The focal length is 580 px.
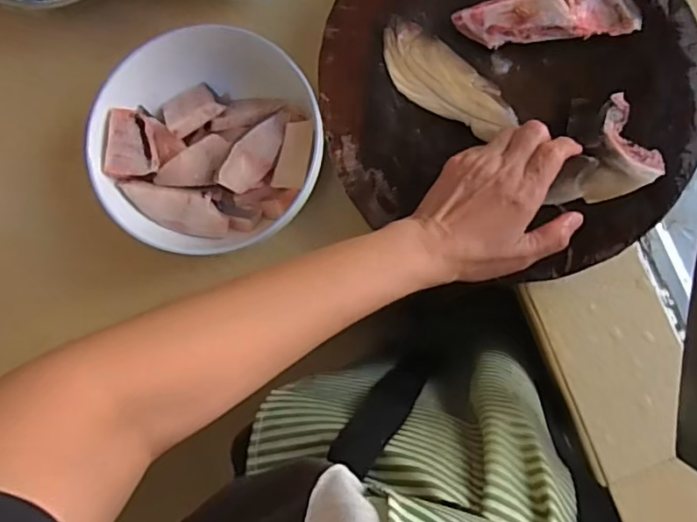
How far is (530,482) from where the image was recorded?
33.7 cm

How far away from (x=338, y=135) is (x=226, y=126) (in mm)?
92

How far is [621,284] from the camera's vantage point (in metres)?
0.46

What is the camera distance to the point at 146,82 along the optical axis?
47.4cm

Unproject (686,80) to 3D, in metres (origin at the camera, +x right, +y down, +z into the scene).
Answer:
(0.268, -0.143, 0.420)

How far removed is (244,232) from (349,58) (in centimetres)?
16.3

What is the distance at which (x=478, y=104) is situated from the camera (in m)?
0.43

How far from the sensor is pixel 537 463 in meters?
0.34

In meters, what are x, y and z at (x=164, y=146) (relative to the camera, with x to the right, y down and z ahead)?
(-0.142, -0.091, 0.471)

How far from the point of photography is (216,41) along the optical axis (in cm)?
46.1

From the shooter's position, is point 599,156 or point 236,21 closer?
point 599,156

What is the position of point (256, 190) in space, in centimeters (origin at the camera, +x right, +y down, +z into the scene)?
(-7.3, -5.9, 48.1)

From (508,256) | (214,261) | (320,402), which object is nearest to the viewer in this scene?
(508,256)

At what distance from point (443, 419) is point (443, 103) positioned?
234mm

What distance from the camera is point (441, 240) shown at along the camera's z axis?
383mm

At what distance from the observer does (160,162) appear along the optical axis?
0.47 meters

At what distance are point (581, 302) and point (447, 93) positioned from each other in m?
0.20

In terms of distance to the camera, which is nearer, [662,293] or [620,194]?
[620,194]

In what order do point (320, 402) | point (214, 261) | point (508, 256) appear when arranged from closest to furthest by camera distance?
point (508, 256), point (320, 402), point (214, 261)

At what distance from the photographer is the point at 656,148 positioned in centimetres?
40.2

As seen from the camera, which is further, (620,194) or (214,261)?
(214,261)

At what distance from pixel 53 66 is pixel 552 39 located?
1.416 ft

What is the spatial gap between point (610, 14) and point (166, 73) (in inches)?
14.13
